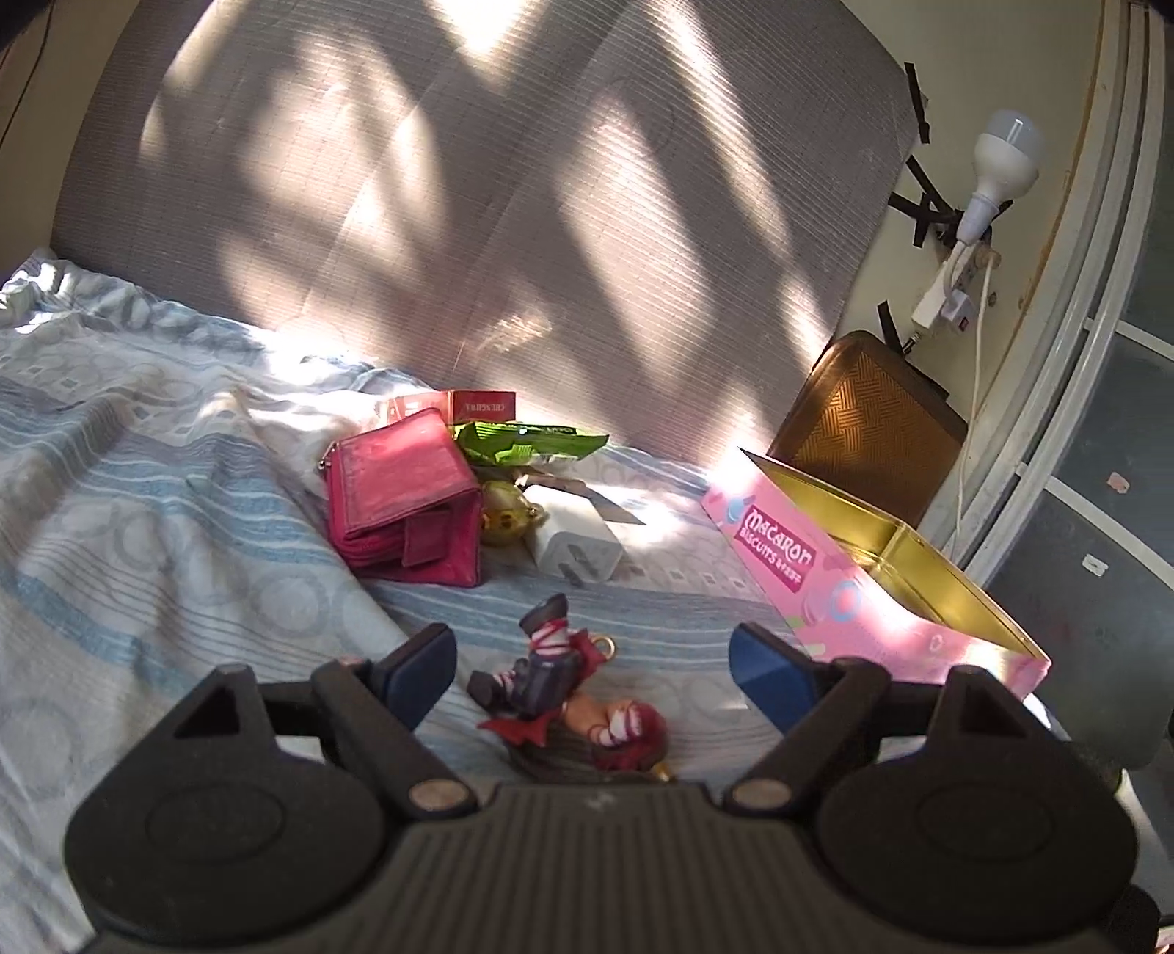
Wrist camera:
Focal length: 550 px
**If a laser dot intended for the white bulb at [1012, 177] fell on the white charger at [572, 544], would the dot be off to the left or right of where it should be?**
Left

**If a divider is placed between the white bulb at [1012, 177] and the white charger at [572, 544], on which side of it in the image does the white charger at [572, 544] end up, left or right?**
Left

**With y measured downward from the top of the image, whose center has the higher y number, the white bulb at [1012, 177] or the red wallet at [401, 488]?**
The red wallet

**Should a rope on the red wallet at [401, 488] be pulled rightwards to centre it in the frame?**
Yes

